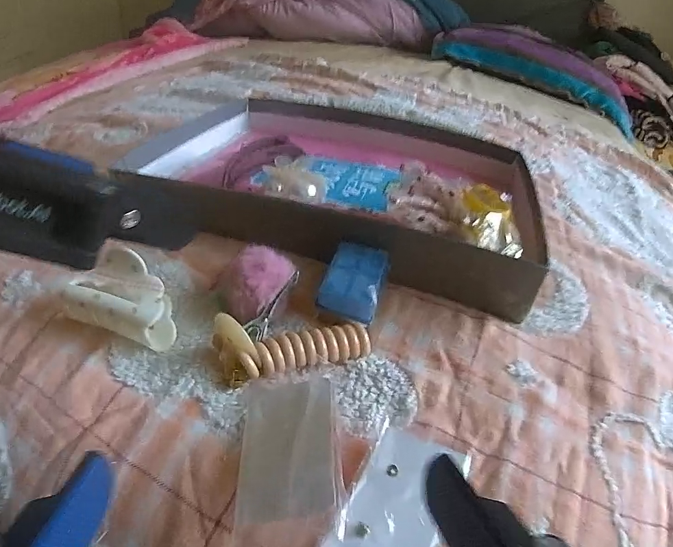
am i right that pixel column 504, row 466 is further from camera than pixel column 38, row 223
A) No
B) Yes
B) Yes
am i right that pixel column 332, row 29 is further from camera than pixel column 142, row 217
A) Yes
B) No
A) Yes
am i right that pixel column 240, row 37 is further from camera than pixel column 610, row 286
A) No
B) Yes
B) Yes
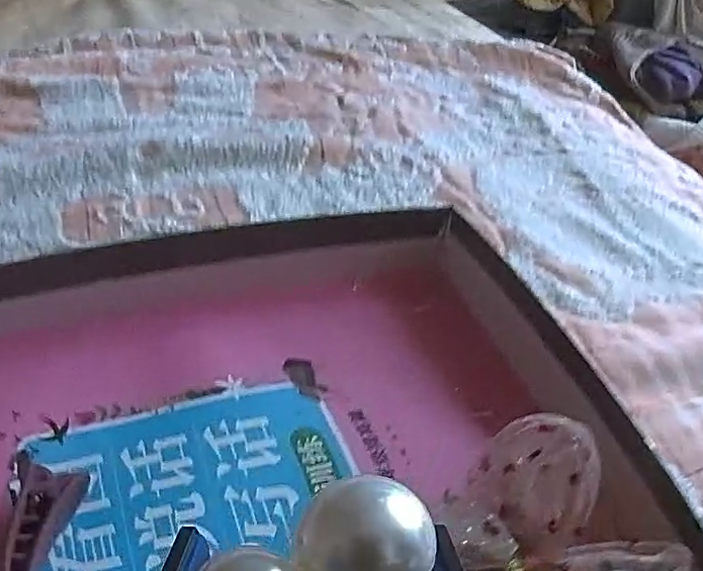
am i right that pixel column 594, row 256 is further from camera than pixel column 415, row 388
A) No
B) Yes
B) Yes
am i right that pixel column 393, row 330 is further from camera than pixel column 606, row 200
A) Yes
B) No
B) No
